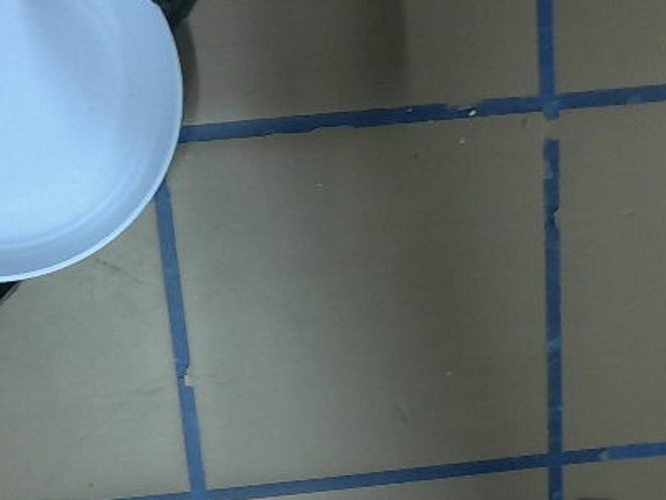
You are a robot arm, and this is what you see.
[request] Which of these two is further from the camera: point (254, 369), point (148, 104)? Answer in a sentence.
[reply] That would be point (254, 369).
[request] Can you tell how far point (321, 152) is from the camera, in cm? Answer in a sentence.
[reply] It's roughly 46.4 cm from the lens.
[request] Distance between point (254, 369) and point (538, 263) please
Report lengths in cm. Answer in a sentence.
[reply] I'd say 19.4 cm.
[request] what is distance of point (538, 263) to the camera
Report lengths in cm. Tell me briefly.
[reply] Maybe 49.9 cm.
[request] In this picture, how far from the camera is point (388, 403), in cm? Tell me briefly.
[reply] 50.7 cm, roughly.
